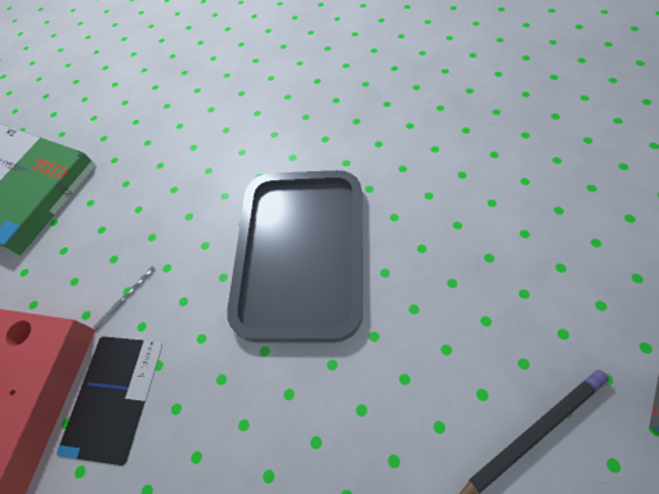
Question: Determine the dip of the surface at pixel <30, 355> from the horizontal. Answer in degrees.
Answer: ~0°

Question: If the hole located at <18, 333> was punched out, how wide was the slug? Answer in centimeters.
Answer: ~1.9 cm

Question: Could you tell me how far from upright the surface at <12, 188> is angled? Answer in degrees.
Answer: ~90°

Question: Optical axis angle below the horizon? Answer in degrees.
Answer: ~62°

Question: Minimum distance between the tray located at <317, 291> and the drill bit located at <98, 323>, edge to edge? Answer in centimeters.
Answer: ~7.4 cm

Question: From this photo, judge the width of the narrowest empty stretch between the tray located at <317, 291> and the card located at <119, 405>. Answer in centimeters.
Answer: ~5.6 cm

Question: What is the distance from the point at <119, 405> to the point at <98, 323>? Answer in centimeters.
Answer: ~7.0 cm

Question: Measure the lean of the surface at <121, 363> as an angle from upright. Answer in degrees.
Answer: ~90°

